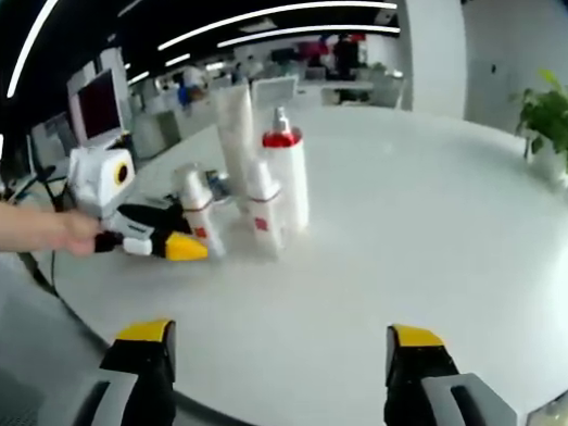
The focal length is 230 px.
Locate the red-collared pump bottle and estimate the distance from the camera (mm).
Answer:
[285,177], 239 mm

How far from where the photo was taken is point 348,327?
0.183 metres

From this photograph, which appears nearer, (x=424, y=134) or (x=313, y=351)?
(x=313, y=351)

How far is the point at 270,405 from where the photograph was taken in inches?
5.16

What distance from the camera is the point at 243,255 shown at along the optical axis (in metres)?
0.274

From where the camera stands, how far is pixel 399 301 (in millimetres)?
194

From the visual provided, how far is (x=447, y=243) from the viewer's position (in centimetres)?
24.2

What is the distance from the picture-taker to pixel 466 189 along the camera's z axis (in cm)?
33.6

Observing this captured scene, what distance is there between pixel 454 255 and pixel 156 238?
1.144 feet

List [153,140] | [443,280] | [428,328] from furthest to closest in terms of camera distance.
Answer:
1. [153,140]
2. [443,280]
3. [428,328]

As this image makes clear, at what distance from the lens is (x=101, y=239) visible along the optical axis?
219mm

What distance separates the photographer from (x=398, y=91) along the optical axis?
164.0cm

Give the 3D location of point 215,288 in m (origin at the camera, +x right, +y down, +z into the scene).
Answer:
(-0.075, 0.083, 0.236)

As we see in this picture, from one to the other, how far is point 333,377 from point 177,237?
20.6 centimetres

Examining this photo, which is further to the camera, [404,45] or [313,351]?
[404,45]

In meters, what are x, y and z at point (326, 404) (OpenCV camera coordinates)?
(0.034, 0.145, 0.128)

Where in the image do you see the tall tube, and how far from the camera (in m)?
(234,145), 0.241 m

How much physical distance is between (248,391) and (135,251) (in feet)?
0.596

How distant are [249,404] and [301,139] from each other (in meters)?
0.254
